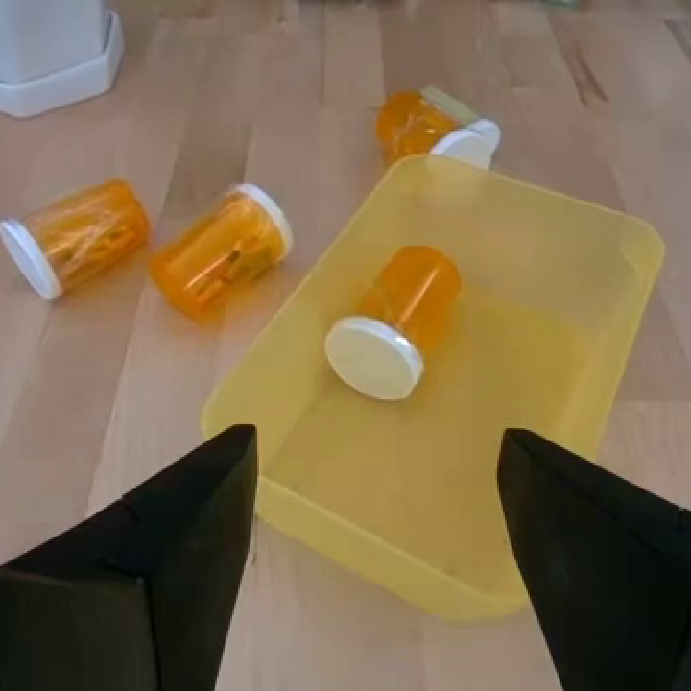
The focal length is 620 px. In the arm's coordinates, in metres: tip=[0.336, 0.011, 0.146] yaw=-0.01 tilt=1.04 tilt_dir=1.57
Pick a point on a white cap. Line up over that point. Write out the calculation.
White cap: pixel (377, 361)
Where the gripper would land: (358, 672)
Error right in the picture ≈ 0.011 m
Error up in the picture ≈ 0.119 m
Picture right, in the arm's axes = (cos(yaw), sin(yaw)) = (cos(-0.01), sin(-0.01)) = (1.000, -0.010)
Picture up, in the arm's axes = (-sin(yaw), cos(yaw)) = (0.010, 1.000)
Move = error right × picture right + error up × picture up = 0.011 × (1.000, -0.010) + 0.119 × (0.010, 1.000) = (0.012, 0.119) m
New position = tip + move = (0.336, 0.011) + (0.012, 0.119) = (0.348, 0.130) m
Distance to move = √(0.012² + 0.119²) = 0.120 m
Lined up before moving (within 0.02 m)? 0.120 ≥ 0.02, so no
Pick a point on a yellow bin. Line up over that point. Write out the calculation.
Yellow bin: pixel (377, 467)
Where the gripper would land: (358, 672)
Error right in the picture ≈ 0.010 m
Error up in the picture ≈ 0.082 m
Picture right, in the arm's axes = (cos(yaw), sin(yaw)) = (cos(-0.01), sin(-0.01)) = (1.000, -0.010)
Picture up, in the arm's axes = (-sin(yaw), cos(yaw)) = (0.010, 1.000)
Move = error right × picture right + error up × picture up = 0.010 × (1.000, -0.010) + 0.082 × (0.010, 1.000) = (0.011, 0.082) m
New position = tip + move = (0.336, 0.011) + (0.011, 0.082) = (0.347, 0.093) m
Distance to move = √(0.011² + 0.082²) = 0.083 m
Lined up before moving (within 0.02 m)? 0.083 ≥ 0.02, so no
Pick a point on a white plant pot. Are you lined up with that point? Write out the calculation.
White plant pot: pixel (31, 48)
Where the gripper would land: (358, 672)
Error right in the picture ≈ -0.213 m
Error up in the picture ≈ 0.368 m
Picture right, in the arm's axes = (cos(yaw), sin(yaw)) = (cos(-0.01), sin(-0.01)) = (1.000, -0.010)
Picture up, in the arm's axes = (-sin(yaw), cos(yaw)) = (0.010, 1.000)
Move = error right × picture right + error up × picture up = -0.213 × (1.000, -0.010) + 0.368 × (0.010, 1.000) = (-0.209, 0.370) m
New position = tip + move = (0.336, 0.011) + (-0.209, 0.370) = (0.127, 0.381) m
Distance to move = √((-0.209)² + 0.370²) = 0.425 m
Lined up (within 0.02 m)? 0.425 ≥ 0.02, so no
